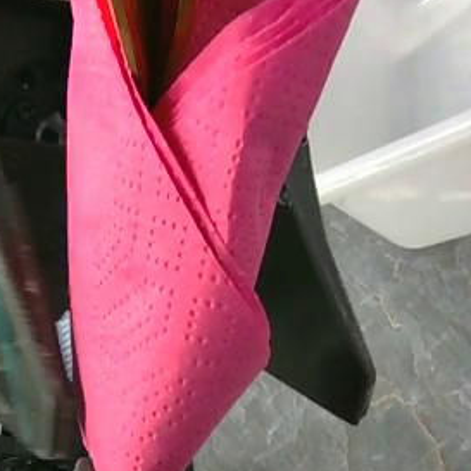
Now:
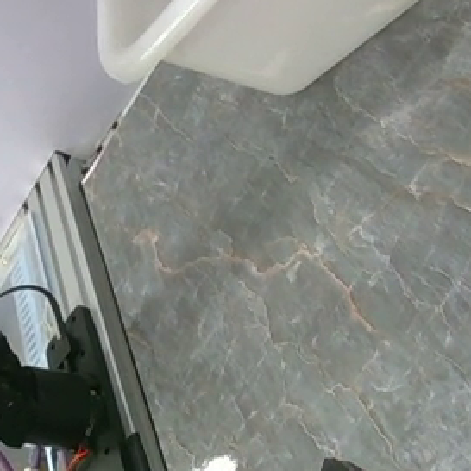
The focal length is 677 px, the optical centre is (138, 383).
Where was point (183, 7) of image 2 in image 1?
[370, 167]
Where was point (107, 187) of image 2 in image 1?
hidden
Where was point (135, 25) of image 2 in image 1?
hidden
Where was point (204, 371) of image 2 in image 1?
out of view
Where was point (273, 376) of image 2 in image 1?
out of view
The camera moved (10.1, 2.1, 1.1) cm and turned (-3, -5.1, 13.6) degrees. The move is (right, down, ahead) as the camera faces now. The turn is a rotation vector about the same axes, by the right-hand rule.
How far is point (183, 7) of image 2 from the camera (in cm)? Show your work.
Match in image 1: (370, 167)
Lens distortion: small
With the camera's turn undone = (370, 167) rotated by (3, 5.1, -13.6) degrees = (379, 61)
Parallax in x = 379 − 183 = 196 px
Pixels from centre = 379 − 138 = 241 px
Depth = (focal length × move right − pixels from centre × move ahead) / parallax = (677 × 10.1 − 241 × 1.1) / 196 = (6837.7 − 265.1) / 196 = 6572.6 / 196 = 33.5 cm
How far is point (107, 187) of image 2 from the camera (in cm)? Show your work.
Match in image 1: hidden, so can't triangulate
Estimated depth ≈ 62.3 cm
